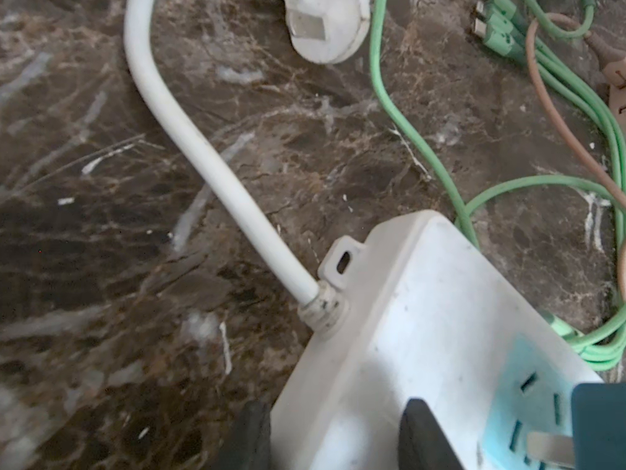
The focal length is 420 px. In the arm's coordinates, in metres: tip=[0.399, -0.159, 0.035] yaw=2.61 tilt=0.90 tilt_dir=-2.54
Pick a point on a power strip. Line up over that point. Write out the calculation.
Power strip: at (439, 336)
Spot straight below the gripper: (329, 429)
Gap right in the image ≈ 0.030 m
Gap up in the image ≈ 0.019 m
Image right, in the arm's axes = (cos(yaw), sin(yaw)) = (cos(2.61), sin(2.61)) = (-0.862, 0.507)
Image up, in the arm's axes = (-sin(yaw), cos(yaw)) = (-0.507, -0.862)
Move = gap right × image right + gap up × image up = 0.030 × (-0.862, 0.507) + 0.019 × (-0.507, -0.862) = (-0.035, -0.001) m
Goal = tip + move = (0.399, -0.159) + (-0.035, -0.001) = (0.364, -0.160) m
Length of the move = √((-0.035)² + (-0.001)²) = 0.035 m
Lined up already (within 0.02 m)? 0.035 ≥ 0.02, so no
